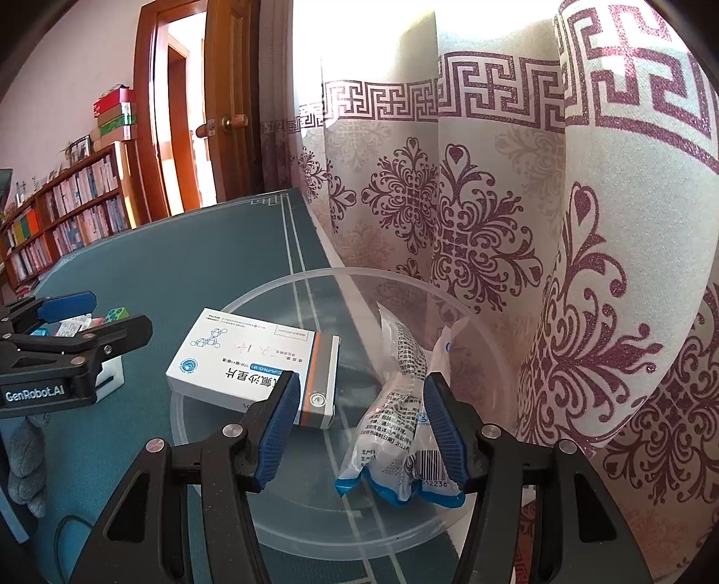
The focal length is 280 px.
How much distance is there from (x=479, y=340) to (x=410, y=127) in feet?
0.78

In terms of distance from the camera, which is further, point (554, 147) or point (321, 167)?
point (321, 167)

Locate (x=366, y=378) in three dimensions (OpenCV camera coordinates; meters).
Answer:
(0.005, 0.054, 0.197)

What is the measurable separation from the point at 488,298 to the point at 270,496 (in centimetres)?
20.1

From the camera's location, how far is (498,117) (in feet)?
0.40

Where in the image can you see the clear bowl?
(288, 288)

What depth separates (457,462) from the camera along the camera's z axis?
6.7cm

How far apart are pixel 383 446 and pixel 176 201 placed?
6.261ft

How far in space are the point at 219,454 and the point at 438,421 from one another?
7.3 centimetres

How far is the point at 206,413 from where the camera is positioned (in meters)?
0.15

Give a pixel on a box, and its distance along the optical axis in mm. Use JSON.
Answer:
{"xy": [252, 355], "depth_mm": 150}

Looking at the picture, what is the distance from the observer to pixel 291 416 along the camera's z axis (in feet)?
0.32

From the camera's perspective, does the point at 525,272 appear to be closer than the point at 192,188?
Yes

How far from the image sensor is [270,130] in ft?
2.94

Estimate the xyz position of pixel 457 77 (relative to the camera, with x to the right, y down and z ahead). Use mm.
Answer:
(59, -138, 118)

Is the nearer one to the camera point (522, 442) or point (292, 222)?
point (522, 442)

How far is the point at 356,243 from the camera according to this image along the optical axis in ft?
1.11

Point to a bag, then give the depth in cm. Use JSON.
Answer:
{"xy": [396, 404], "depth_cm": 12.8}

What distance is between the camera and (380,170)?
0.30 meters

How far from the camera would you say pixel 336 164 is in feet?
0.93
